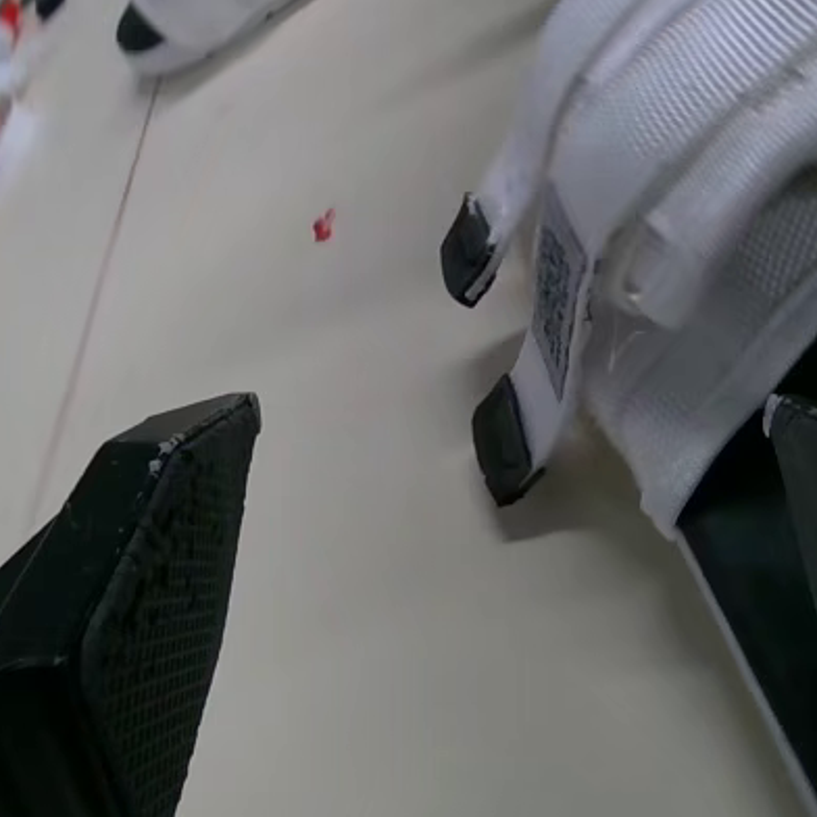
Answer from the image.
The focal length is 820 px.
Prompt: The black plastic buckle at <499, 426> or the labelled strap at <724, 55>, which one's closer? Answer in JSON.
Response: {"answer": "labelled strap"}

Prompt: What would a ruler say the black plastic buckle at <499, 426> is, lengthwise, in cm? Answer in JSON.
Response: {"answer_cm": 2.2}

